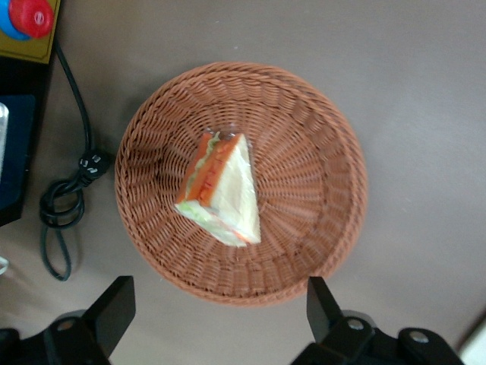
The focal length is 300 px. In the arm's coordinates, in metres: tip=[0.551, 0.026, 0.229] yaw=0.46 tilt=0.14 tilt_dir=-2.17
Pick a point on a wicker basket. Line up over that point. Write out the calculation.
Wicker basket: pixel (307, 157)
Going straight down, the gripper lands at: (253, 195)
Offset right in the image: about 0.063 m
Offset up in the image: about 0.039 m
Image right, in the arm's axes = (cos(yaw), sin(yaw)) = (cos(0.46), sin(0.46)) = (0.896, 0.444)
Image up, in the arm's axes = (-sin(yaw), cos(yaw)) = (-0.444, 0.896)
Move = offset right * image right + offset up * image up = 0.063 * (0.896, 0.444) + 0.039 * (-0.444, 0.896) = (0.039, 0.063) m
Target = tip + move = (0.551, 0.026) + (0.039, 0.063) = (0.590, 0.089) m
Length of the move = sqrt(0.039^2 + 0.063^2) = 0.074 m
Lined up before the move (within 0.02 m)? 0.074 >= 0.02, so no
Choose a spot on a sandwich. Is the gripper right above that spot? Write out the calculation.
Sandwich: pixel (216, 198)
Going straight down, the gripper lands at: (253, 195)
Offset right in the image: about -0.026 m
Offset up in the image: about 0.016 m
Image right, in the arm's axes = (cos(yaw), sin(yaw)) = (cos(0.46), sin(0.46)) = (0.896, 0.444)
Image up, in the arm's axes = (-sin(yaw), cos(yaw)) = (-0.444, 0.896)
Move = offset right * image right + offset up * image up = -0.026 * (0.896, 0.444) + 0.016 * (-0.444, 0.896) = (-0.030, 0.003) m
Target = tip + move = (0.551, 0.026) + (-0.030, 0.003) = (0.521, 0.029) m
Length of the move = sqrt((-0.030)^2 + 0.003^2) = 0.030 m
Lined up (within 0.02 m)? 0.030 >= 0.02, so no
